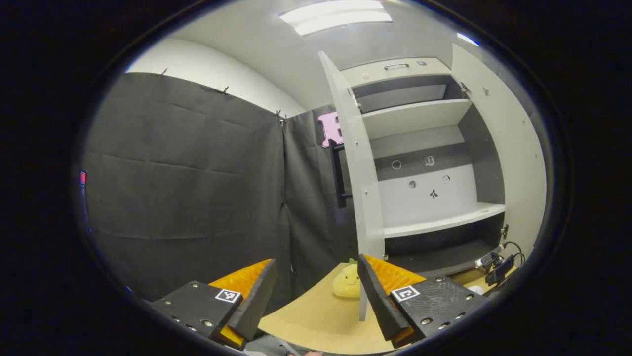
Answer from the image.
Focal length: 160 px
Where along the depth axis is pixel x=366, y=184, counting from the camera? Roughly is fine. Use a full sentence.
The distance between the camera and pixel x=366, y=184 comes out to 33 cm.
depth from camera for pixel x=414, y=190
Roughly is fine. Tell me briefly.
Measured from the camera, pixel x=414, y=190 is 66 cm away.
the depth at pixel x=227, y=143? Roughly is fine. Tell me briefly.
The camera sees pixel x=227, y=143 at a depth of 88 cm.
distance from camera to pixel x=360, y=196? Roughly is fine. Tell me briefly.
By my estimate, pixel x=360, y=196 is 27 cm from the camera.
